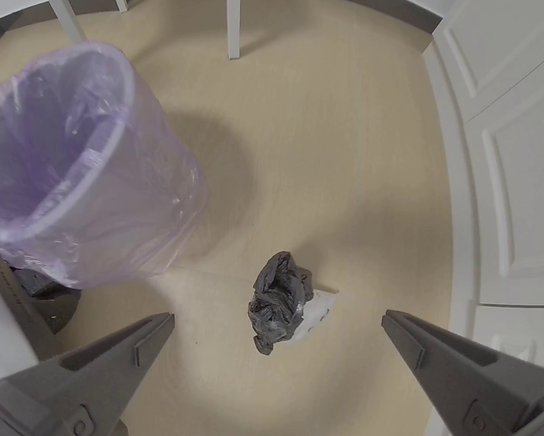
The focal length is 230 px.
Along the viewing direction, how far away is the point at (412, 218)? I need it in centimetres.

43.2 centimetres.

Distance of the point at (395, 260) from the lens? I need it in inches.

16.0 inches.

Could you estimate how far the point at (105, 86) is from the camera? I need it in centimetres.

18.1 centimetres.

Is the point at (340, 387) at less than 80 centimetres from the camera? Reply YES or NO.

YES.

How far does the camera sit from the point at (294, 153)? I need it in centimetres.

43.2 centimetres.

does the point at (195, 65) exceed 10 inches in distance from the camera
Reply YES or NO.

YES.

